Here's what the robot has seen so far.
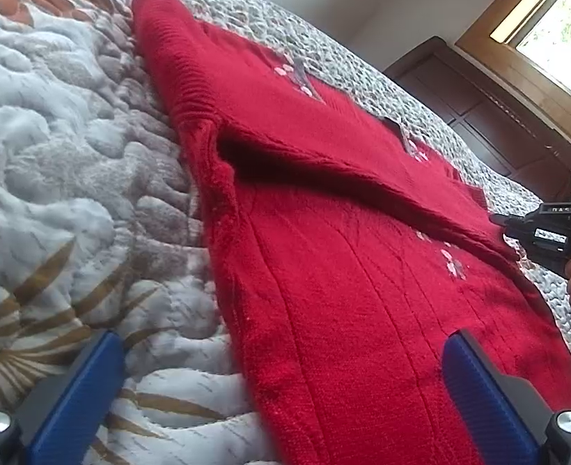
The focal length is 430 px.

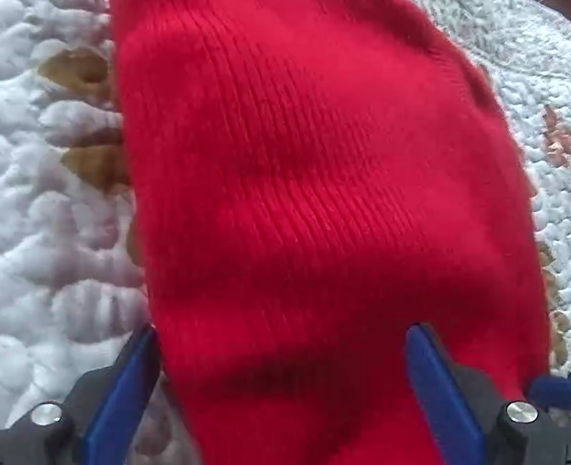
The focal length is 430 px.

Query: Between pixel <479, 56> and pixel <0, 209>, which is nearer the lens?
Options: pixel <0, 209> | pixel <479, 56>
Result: pixel <0, 209>
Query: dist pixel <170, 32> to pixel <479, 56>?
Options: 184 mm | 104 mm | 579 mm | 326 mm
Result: 326 mm
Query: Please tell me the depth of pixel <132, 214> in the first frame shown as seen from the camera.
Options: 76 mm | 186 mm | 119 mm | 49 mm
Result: 119 mm
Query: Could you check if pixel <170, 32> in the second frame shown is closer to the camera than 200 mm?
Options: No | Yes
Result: Yes
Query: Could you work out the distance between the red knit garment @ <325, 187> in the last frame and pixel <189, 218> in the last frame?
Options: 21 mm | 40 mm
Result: 40 mm
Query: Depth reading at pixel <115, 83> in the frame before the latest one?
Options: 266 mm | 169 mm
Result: 169 mm
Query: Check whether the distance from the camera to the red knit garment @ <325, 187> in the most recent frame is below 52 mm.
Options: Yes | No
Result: No
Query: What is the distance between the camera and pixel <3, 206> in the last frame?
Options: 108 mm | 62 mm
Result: 108 mm
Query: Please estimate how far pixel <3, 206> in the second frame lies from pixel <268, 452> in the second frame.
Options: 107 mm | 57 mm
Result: 107 mm
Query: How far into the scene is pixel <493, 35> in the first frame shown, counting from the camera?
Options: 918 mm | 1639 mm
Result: 1639 mm
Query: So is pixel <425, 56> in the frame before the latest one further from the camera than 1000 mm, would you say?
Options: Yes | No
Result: Yes
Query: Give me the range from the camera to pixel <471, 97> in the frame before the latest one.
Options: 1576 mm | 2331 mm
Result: 1576 mm
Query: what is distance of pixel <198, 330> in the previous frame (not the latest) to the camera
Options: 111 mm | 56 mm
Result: 111 mm
